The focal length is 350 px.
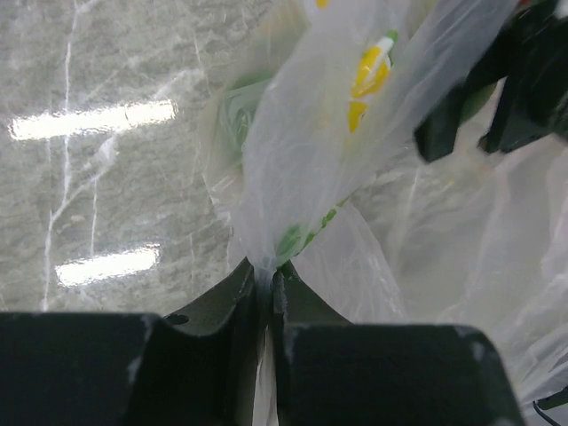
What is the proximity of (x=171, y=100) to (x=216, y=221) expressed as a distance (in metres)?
0.098

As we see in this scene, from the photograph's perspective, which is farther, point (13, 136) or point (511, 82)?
point (13, 136)

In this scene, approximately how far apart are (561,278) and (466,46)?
338 mm

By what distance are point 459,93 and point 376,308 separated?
20.5 cm

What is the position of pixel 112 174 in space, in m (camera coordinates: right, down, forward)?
(-0.127, -0.030, 0.257)

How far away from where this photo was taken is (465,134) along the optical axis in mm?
317

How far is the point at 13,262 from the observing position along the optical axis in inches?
9.97

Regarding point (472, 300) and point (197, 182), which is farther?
point (472, 300)

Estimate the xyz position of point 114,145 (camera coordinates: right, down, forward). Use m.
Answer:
(-0.124, -0.051, 0.254)

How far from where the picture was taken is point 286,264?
123 millimetres

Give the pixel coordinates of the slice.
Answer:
[368, 72]

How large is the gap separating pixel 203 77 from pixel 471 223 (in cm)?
27.9

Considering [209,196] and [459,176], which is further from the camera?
[459,176]

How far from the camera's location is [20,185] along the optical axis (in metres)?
0.245

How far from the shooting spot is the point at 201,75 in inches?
10.17

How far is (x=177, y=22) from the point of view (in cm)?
24.8

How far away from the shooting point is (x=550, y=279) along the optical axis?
1.227ft

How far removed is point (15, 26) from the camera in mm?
228
